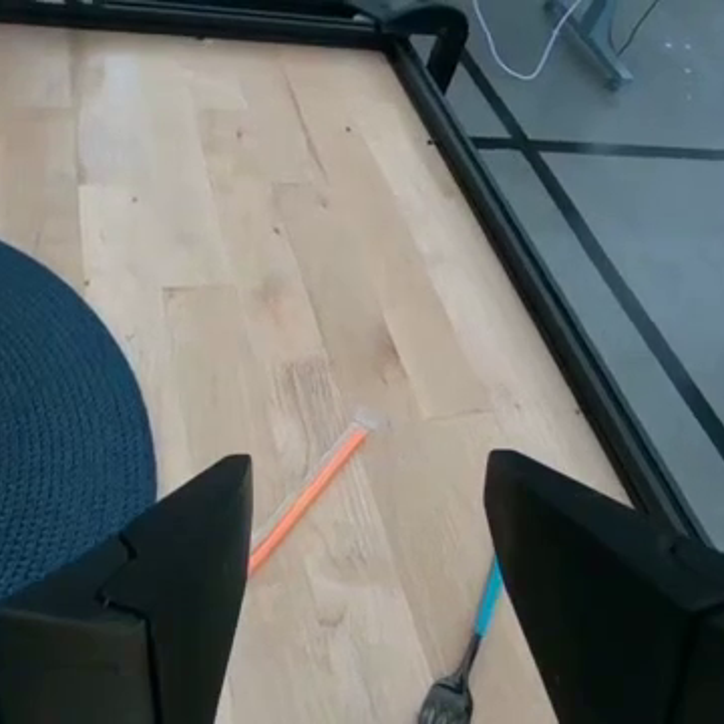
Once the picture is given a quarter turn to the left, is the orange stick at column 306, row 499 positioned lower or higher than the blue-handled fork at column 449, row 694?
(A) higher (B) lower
(B)
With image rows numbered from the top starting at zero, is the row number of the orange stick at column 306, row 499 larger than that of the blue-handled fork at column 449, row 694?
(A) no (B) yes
(A)
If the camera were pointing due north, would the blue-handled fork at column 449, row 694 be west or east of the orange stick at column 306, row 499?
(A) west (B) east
(B)
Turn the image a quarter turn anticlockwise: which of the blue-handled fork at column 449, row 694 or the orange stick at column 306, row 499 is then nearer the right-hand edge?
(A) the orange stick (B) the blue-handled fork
(B)
